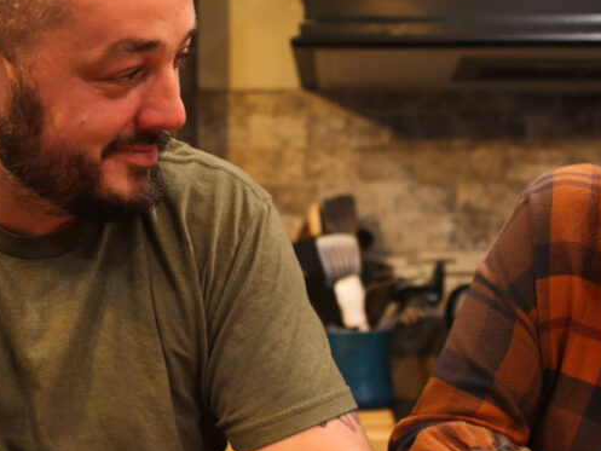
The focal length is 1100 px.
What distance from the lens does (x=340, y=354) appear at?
1.98m

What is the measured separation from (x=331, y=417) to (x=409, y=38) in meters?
1.11

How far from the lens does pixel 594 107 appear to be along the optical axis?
2459mm

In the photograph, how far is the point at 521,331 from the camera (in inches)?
42.9

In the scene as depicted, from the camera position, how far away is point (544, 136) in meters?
2.47

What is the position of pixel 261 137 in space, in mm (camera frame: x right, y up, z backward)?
(-88, 202, -2525)

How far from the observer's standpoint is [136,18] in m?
0.92

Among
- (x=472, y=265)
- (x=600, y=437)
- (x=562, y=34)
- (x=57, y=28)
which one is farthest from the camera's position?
(x=472, y=265)

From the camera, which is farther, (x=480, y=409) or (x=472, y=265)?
(x=472, y=265)

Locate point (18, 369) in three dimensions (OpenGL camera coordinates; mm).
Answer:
(-247, -127, -986)

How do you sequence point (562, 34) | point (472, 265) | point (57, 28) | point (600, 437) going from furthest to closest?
point (472, 265)
point (562, 34)
point (600, 437)
point (57, 28)

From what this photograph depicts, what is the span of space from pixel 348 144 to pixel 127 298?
1.52m

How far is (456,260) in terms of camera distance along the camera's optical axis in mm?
2466

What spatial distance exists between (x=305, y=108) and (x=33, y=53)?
1591 millimetres

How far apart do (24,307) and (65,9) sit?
10.4 inches

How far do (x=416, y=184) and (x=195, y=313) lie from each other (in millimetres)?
1507

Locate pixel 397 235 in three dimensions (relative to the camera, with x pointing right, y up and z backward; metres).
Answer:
(0.22, -0.02, -2.47)

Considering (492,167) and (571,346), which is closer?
(571,346)

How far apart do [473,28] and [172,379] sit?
115cm

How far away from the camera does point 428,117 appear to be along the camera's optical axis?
2.48 m

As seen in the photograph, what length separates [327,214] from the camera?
2397 millimetres

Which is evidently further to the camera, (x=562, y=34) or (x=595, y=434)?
(x=562, y=34)

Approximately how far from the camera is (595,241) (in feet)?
3.70
